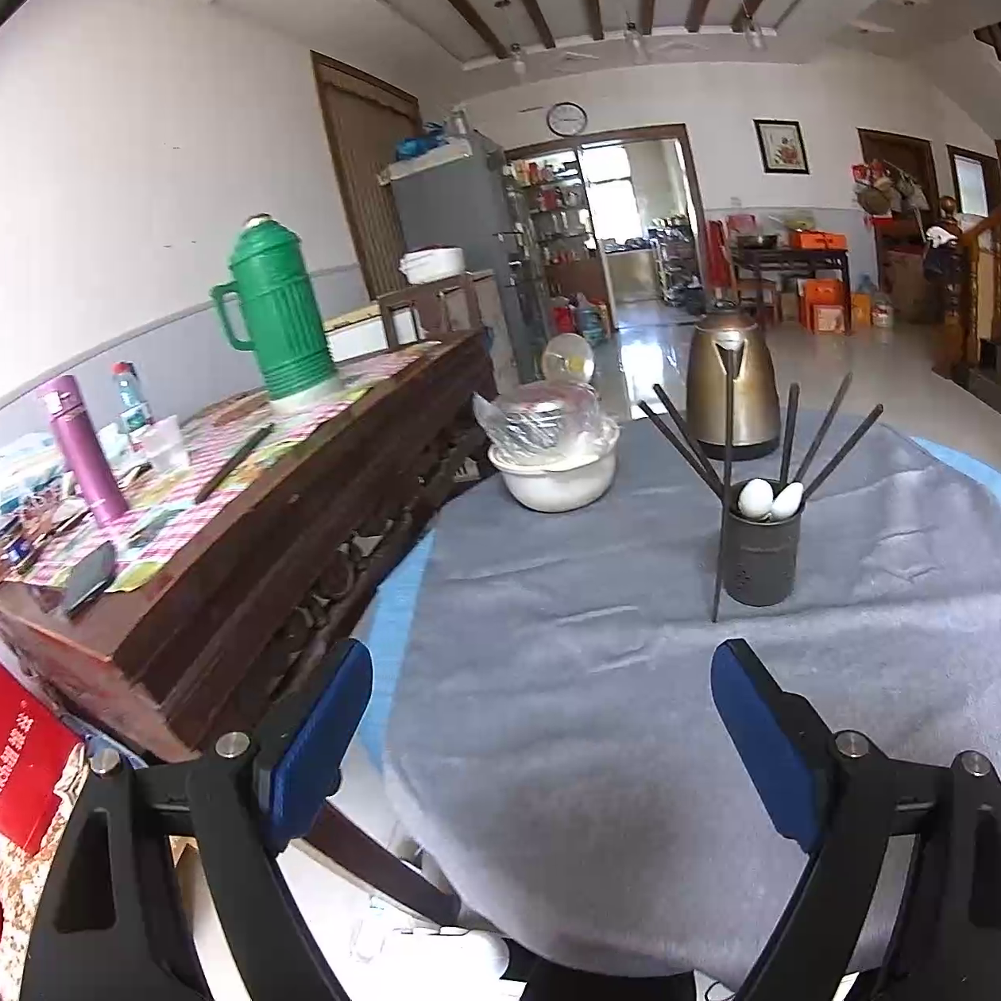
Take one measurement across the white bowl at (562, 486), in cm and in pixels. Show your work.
Physical size ≈ 15.1 cm
Opposite edges: (504, 483), (615, 463)
Size in pixels = sqrt((615 - 504)^2 + (483 - 463)^2) = 113 px
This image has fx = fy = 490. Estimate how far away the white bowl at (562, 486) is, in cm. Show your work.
Depth = focal length * physical size / size in pixels = 490 * 15.1 / 113 = 65.5 cm
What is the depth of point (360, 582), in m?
0.570
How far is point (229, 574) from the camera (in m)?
0.365
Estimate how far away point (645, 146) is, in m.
3.592
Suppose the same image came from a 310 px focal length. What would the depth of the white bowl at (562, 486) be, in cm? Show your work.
Depth = focal length * physical size / size in pixels = 310 * 15.1 / 113 = 41.4 cm
